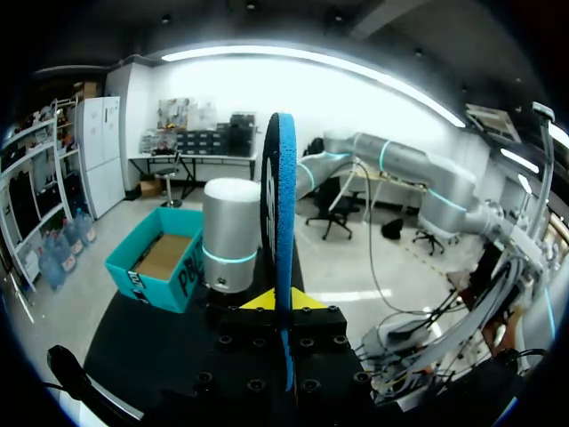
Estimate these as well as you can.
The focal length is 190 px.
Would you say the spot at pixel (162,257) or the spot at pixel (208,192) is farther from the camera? The spot at pixel (162,257), I'd say.
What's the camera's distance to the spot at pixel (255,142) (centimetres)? Close to 291.8 cm.
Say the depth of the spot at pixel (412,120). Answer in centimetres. 271.0 cm from the camera.
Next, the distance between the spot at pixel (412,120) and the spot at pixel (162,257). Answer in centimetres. approx 421.1 cm
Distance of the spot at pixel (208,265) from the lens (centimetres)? 28.8 cm from the camera.
